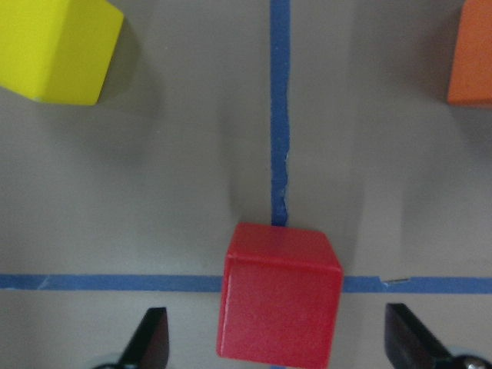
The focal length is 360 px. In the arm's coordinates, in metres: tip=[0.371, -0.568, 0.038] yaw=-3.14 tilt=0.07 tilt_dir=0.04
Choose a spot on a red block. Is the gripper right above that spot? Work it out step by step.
Red block: pixel (284, 273)
Going straight down, the gripper lands at: (273, 313)
Gap right in the picture ≈ 0.004 m
Gap up in the picture ≈ 0.022 m
Picture right, in the arm's axes = (cos(yaw), sin(yaw)) = (cos(-3.14), sin(-3.14)) = (-1.000, -0.002)
Picture up, in the arm's axes = (-sin(yaw), cos(yaw)) = (0.002, -1.000)
Move = gap right × picture right + gap up × picture up = 0.004 × (-1.000, -0.002) + 0.022 × (0.002, -1.000) = (-0.004, -0.022) m
Target = tip + move = (0.371, -0.568) + (-0.004, -0.022) = (0.367, -0.590) m
Distance to move = √((-0.004)² + (-0.022)²) = 0.022 m
Lined up (within 0.02 m)? 0.022 ≥ 0.02, so no
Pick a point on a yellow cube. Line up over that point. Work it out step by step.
Yellow cube: pixel (57, 42)
Going straight down, the gripper lands at: (273, 313)
Gap right in the picture ≈ -0.083 m
Gap up in the picture ≈ 0.116 m
Picture right, in the arm's axes = (cos(yaw), sin(yaw)) = (cos(-3.14), sin(-3.14)) = (-1.000, -0.002)
Picture up, in the arm's axes = (-sin(yaw), cos(yaw)) = (0.002, -1.000)
Move = gap right × picture right + gap up × picture up = -0.083 × (-1.000, -0.002) + 0.116 × (0.002, -1.000) = (0.083, -0.116) m
Target = tip + move = (0.371, -0.568) + (0.083, -0.116) = (0.454, -0.684) m
Distance to move = √(0.083² + (-0.116)²) = 0.143 m
Lined up to begin with (within 0.02 m)? 0.143 ≥ 0.02, so no
